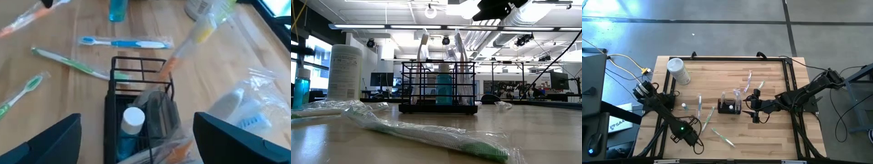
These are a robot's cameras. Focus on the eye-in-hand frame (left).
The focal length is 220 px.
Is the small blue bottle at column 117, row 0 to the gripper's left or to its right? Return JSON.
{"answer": "left"}
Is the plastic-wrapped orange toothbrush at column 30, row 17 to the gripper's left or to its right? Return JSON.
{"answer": "left"}
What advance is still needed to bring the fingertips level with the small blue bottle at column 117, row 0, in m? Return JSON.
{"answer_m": 0.393}
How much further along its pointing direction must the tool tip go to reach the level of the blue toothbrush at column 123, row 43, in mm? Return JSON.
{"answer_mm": 347}
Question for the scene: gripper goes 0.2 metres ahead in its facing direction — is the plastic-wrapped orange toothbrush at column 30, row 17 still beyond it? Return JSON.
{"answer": true}
